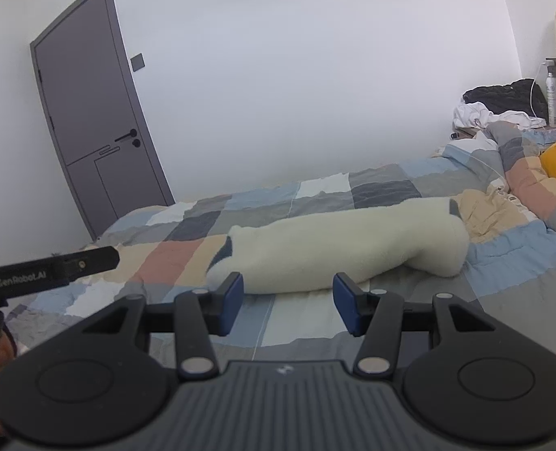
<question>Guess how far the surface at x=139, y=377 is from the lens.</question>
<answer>0.05 m.</answer>
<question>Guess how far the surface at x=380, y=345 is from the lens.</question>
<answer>0.07 m.</answer>
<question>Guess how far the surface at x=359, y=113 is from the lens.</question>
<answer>1.38 m.</answer>
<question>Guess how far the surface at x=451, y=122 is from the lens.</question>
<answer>1.28 m.</answer>
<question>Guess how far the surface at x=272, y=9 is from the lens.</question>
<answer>1.21 m.</answer>
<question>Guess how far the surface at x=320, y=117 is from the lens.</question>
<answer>1.43 m.</answer>
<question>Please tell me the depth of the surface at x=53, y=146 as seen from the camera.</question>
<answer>1.85 m.</answer>
